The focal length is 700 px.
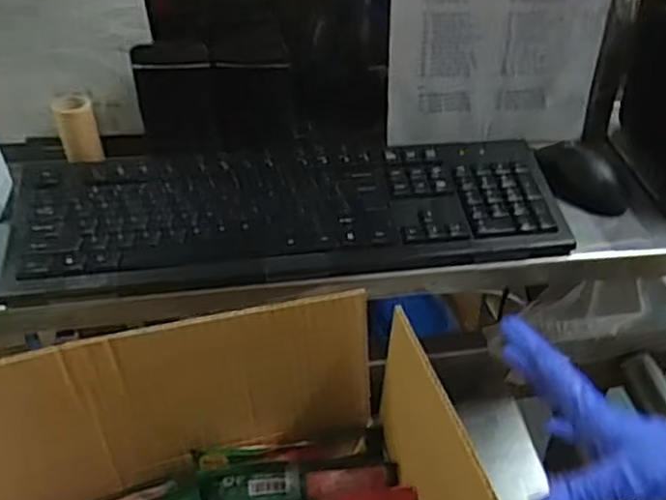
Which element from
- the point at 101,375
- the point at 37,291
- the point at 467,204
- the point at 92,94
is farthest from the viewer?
the point at 92,94

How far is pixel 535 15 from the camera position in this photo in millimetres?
670

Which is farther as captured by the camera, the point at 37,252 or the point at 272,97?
the point at 272,97

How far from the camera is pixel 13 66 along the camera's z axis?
0.66 m

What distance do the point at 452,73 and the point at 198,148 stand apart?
0.25 meters

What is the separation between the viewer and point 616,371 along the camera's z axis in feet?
2.61

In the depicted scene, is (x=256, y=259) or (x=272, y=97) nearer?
(x=256, y=259)

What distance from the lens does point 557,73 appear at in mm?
705

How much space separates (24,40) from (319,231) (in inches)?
11.61

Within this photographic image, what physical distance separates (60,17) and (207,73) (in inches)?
4.78

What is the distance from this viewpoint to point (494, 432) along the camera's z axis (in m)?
0.69

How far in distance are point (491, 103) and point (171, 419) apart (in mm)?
433

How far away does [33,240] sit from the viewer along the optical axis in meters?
0.57

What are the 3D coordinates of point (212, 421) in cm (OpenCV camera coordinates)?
(-9.2, 13.4, 55.7)

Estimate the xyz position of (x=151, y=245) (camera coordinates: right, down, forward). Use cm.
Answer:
(-13.8, -0.2, 57.5)

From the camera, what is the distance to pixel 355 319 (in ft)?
1.72

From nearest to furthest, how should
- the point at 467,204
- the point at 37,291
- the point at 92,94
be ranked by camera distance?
1. the point at 37,291
2. the point at 467,204
3. the point at 92,94

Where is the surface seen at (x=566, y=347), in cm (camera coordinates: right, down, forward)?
(27.4, 11.4, 78.5)

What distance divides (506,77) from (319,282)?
301 millimetres

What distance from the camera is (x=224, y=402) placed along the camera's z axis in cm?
55.0

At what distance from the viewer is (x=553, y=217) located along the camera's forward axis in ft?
1.96

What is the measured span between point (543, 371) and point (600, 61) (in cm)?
40.7
